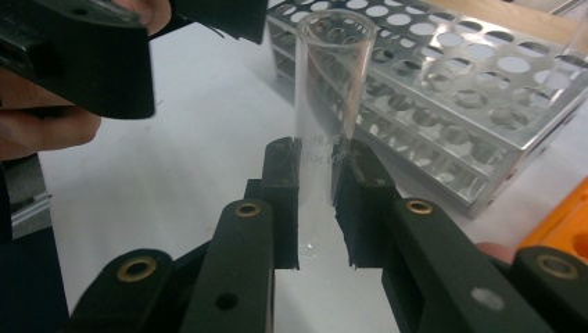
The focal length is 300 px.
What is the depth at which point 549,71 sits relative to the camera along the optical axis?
7.22 inches

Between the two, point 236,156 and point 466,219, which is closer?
point 466,219

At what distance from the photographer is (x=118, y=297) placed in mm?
50

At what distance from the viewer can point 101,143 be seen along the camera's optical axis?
302 millimetres

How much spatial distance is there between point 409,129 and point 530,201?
100 mm

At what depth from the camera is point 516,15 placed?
394 mm

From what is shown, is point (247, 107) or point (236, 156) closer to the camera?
point (236, 156)

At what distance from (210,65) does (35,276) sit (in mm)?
276

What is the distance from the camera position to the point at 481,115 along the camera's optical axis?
0.169m

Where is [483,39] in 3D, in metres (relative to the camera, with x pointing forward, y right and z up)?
(0.212, 0.135, 0.090)

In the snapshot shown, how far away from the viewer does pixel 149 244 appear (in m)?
0.225

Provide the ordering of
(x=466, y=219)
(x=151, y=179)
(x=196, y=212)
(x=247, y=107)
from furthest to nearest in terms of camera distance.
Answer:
(x=247, y=107)
(x=151, y=179)
(x=196, y=212)
(x=466, y=219)

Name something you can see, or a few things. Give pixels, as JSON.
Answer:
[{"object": "clear glass test tube", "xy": [326, 125]}]

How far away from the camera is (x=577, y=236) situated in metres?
0.146

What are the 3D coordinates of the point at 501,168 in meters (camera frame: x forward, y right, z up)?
(0.168, 0.117, -0.001)

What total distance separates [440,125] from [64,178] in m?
0.323

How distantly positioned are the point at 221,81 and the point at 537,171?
0.311m

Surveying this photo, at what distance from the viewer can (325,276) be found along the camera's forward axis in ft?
0.645
